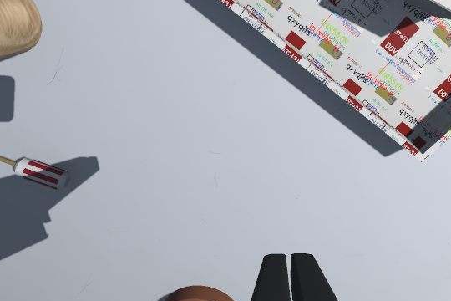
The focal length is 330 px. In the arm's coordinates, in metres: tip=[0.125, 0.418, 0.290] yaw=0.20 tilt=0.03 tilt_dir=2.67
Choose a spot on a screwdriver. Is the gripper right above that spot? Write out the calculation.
Screwdriver: pixel (38, 171)
Where the gripper would land: (274, 86)
Offset right in the picture ≈ -0.215 m
Offset up in the picture ≈ -0.072 m
Picture right, in the arm's axes = (cos(yaw), sin(yaw)) = (cos(0.20), sin(0.20)) = (0.980, 0.199)
Picture up, in the arm's axes = (-sin(yaw), cos(yaw)) = (-0.199, 0.980)
Move = offset right × picture right + offset up × picture up = -0.215 × (0.980, 0.199) + (-0.072) × (-0.199, 0.980) = (-0.196, -0.113) m
Goal = tip + move = (0.125, 0.418) + (-0.196, -0.113) = (-0.071, 0.305) m
Length of the move = √((-0.196)² + (-0.113)²) = 0.226 m
Lined up (within 0.02 m)? 0.226 ≥ 0.02, so no
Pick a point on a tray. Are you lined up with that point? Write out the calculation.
Tray: pixel (357, 19)
Where the gripper would land: (274, 86)
Offset right in the picture ≈ 0.064 m
Offset up in the picture ≈ 0.052 m
Picture right, in the arm's axes = (cos(yaw), sin(yaw)) = (cos(0.20), sin(0.20)) = (0.980, 0.199)
Picture up, in the arm's axes = (-sin(yaw), cos(yaw)) = (-0.199, 0.980)
Move = offset right × picture right + offset up × picture up = 0.064 × (0.980, 0.199) + 0.052 × (-0.199, 0.980) = (0.052, 0.064) m
Goal = tip + move = (0.125, 0.418) + (0.052, 0.064) = (0.177, 0.482) m
Length of the move = √(0.052² + 0.064²) = 0.082 m
Lined up (within 0.02 m)? 0.082 ≥ 0.02, so no
